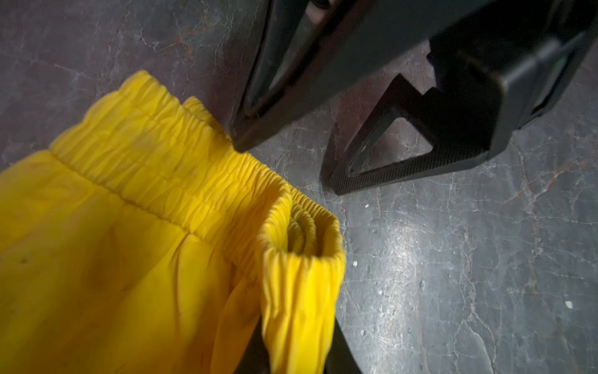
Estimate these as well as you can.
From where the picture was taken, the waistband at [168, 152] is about 13.1 cm away.
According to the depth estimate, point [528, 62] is 6.0 cm from the camera.
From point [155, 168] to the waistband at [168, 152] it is 1.2 cm.
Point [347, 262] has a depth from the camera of 14.0 cm.
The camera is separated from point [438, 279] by 14.2 cm.
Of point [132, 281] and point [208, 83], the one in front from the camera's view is point [132, 281].
